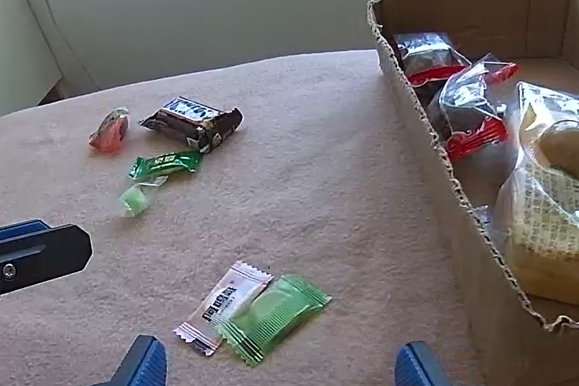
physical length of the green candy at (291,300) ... 0.05 metres
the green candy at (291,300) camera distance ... 0.19 metres
